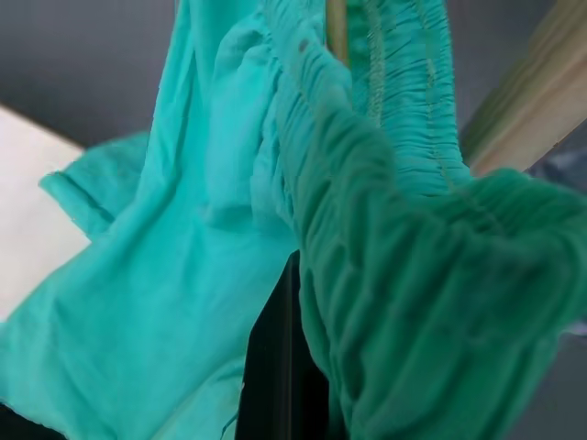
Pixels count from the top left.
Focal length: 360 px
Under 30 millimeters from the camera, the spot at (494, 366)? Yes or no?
no
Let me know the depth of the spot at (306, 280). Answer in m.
That's 0.072 meters.
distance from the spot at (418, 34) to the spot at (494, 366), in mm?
Straight line: 97 millimeters.
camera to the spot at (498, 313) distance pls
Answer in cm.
The spot at (498, 313) sits about 6.5 centimeters away.
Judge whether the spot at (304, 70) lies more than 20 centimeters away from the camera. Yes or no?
no
